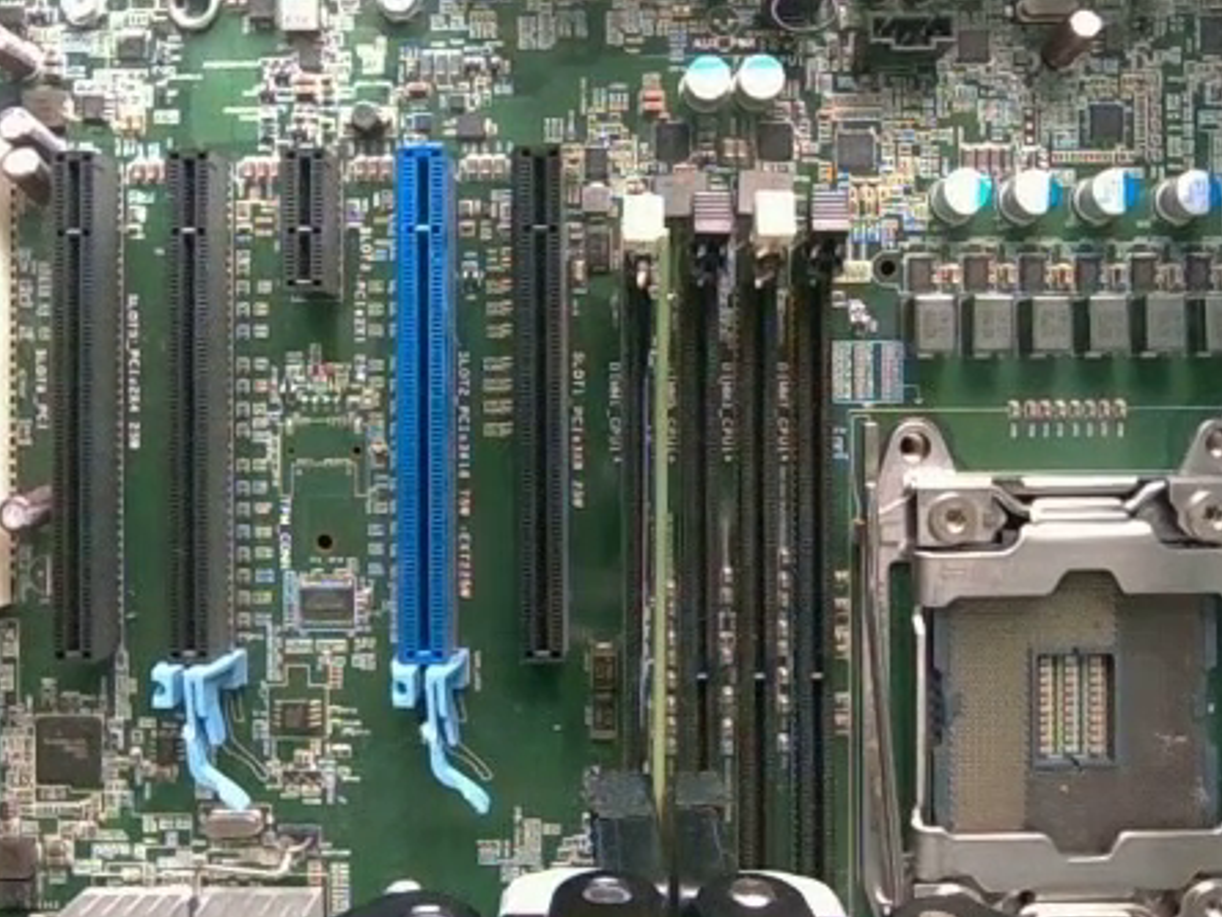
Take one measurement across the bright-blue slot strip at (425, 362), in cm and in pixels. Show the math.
Real size ~ 9.2 cm
Edge pixels: (425, 146), (425, 665)
Apparent size = 665 - 146 = 519 px
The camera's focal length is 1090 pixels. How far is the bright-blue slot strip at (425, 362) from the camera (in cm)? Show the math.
Depth = focal length * real size / apparent size = 1090 * 9.2 / 519 = 19.3 cm
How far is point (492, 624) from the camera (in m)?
0.20
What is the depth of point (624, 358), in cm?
19.9
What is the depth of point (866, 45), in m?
0.19
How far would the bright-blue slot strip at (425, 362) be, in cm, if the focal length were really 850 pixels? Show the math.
Depth = focal length * real size / apparent size = 850 * 9.2 / 519 = 15.1 cm
